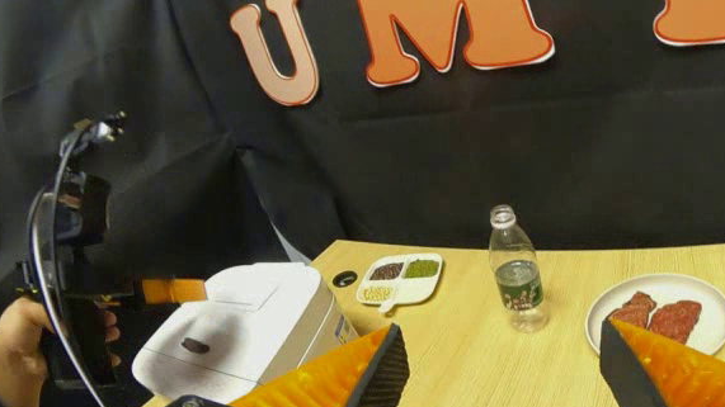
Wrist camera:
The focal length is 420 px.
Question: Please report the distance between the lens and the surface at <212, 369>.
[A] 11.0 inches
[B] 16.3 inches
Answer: B

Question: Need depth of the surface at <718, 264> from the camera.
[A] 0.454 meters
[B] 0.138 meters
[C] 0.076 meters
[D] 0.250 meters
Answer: A

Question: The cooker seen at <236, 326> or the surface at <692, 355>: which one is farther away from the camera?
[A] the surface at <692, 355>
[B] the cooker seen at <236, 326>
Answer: B

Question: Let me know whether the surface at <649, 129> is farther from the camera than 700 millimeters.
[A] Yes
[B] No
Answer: B

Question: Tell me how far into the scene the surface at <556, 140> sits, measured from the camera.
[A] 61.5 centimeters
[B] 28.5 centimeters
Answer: A

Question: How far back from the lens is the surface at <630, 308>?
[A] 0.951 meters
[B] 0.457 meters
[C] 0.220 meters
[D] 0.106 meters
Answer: B

